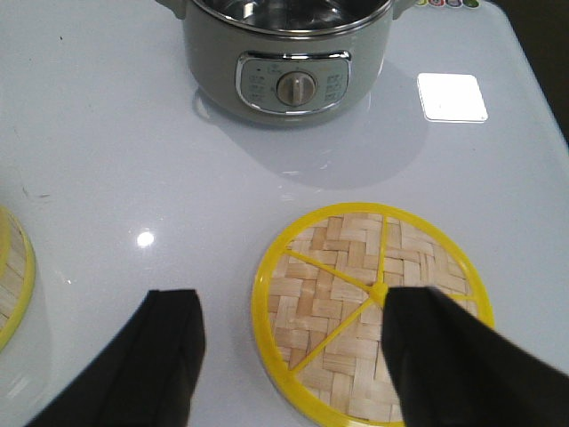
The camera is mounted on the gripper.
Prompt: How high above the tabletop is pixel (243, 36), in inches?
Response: 5.3 inches.

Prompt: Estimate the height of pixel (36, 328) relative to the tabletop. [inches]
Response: 0.0 inches.

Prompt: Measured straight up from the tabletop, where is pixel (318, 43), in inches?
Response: 5.3 inches.

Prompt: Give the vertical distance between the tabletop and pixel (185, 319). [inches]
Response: 12.0 inches.

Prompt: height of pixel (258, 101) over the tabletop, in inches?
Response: 2.6 inches.

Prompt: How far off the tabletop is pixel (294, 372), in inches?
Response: 0.9 inches.

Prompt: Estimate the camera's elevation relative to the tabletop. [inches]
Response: 15.9 inches.

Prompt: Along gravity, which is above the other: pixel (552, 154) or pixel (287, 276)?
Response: Pixel (287, 276).

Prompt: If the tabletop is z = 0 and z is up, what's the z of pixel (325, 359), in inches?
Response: 1.1 inches.

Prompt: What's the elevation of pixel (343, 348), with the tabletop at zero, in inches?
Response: 1.3 inches.

